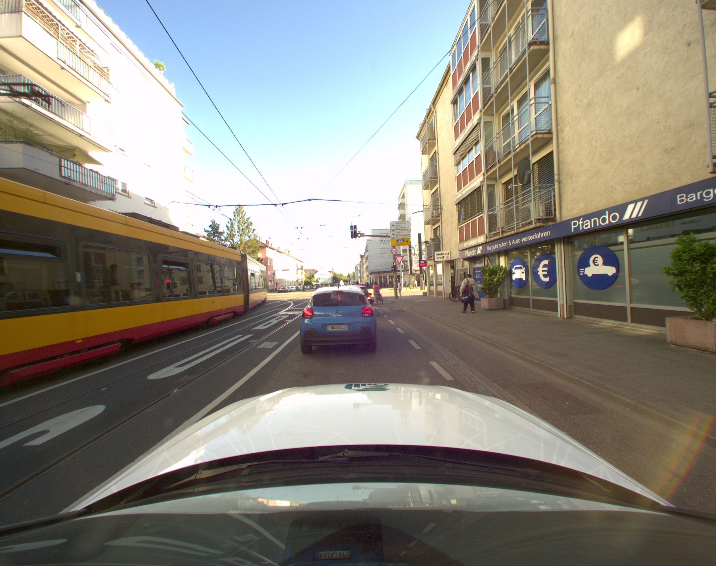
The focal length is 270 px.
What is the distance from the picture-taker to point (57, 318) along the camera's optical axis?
15.1 feet

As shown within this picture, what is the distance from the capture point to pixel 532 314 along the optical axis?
9282mm

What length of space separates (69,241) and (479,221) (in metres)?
13.2

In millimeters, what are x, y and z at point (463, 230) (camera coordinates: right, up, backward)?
(5256, 2588, -13947)

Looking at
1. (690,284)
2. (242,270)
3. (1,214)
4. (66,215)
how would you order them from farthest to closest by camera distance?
(242,270) > (66,215) > (690,284) > (1,214)

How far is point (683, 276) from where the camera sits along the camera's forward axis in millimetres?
4482

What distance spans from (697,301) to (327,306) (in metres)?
6.61

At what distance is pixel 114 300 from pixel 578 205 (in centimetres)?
1201

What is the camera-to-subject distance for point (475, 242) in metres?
12.7

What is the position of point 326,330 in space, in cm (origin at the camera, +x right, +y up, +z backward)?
(-78, -101, -562)

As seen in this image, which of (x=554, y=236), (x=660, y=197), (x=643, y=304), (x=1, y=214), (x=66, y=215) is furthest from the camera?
(x=554, y=236)

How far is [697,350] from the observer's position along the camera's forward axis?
4.42 metres

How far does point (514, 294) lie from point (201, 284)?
12.0 meters

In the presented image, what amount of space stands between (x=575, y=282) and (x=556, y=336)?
3124mm

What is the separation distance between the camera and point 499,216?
11.2 metres

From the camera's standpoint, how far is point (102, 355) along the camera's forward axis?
5493 millimetres

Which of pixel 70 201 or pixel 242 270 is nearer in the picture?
pixel 70 201

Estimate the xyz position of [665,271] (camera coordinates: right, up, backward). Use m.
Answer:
(5.31, 0.17, -4.70)

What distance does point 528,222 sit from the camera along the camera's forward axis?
30.3ft

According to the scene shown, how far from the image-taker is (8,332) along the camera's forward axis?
3939 mm

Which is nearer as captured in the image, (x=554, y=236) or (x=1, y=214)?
(x=1, y=214)

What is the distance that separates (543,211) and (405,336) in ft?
19.9

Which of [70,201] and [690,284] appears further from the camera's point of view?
[70,201]
